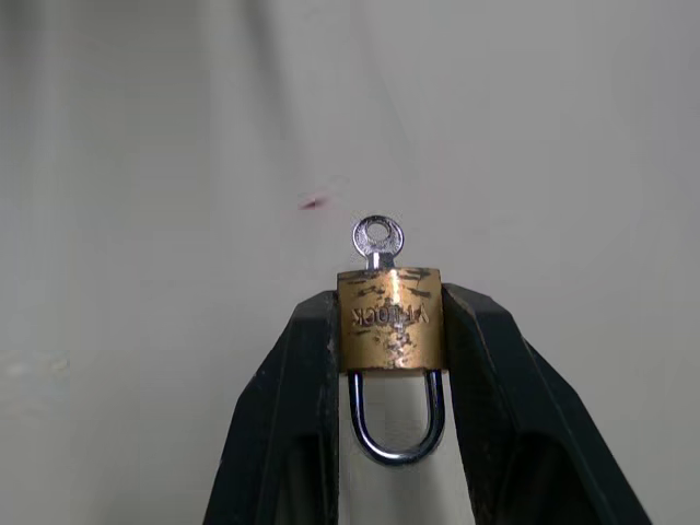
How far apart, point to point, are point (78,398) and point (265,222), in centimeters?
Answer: Close to 7.3 centimeters.
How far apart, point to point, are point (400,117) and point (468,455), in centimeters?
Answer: Close to 14.2 centimeters.
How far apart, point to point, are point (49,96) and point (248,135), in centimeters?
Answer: Close to 6.4 centimeters.
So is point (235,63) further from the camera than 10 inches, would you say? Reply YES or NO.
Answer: NO
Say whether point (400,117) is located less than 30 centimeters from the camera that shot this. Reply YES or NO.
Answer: YES
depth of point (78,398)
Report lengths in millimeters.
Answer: I'd say 110 millimeters.
